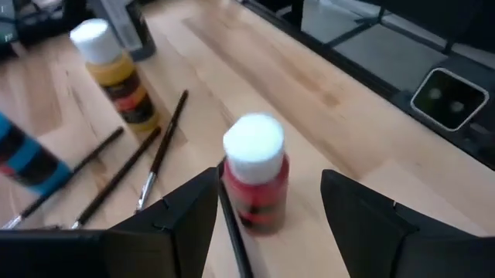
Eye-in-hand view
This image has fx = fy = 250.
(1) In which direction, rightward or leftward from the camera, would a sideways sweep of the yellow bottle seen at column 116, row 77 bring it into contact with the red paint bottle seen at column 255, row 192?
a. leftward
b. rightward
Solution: b
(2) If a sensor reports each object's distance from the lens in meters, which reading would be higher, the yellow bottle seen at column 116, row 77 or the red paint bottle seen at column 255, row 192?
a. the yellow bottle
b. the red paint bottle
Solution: a
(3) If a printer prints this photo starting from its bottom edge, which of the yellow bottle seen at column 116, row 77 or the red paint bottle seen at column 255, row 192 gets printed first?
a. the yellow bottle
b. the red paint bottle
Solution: b
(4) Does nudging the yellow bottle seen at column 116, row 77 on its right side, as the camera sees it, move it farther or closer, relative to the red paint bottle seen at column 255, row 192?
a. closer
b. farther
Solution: b
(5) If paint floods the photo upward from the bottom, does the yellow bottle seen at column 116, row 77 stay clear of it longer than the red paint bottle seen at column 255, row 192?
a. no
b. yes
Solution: b
